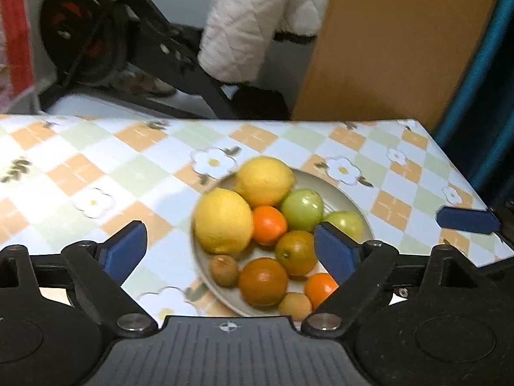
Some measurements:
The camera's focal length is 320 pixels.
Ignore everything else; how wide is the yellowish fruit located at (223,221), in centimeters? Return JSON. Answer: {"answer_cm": 5.4}
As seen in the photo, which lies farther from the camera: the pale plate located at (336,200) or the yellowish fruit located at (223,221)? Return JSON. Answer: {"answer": "pale plate"}
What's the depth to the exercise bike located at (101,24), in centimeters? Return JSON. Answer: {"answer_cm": 103.7}
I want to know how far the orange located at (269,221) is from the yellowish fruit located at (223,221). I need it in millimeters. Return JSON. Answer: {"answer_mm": 52}
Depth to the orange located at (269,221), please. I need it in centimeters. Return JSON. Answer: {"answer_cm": 30.7}
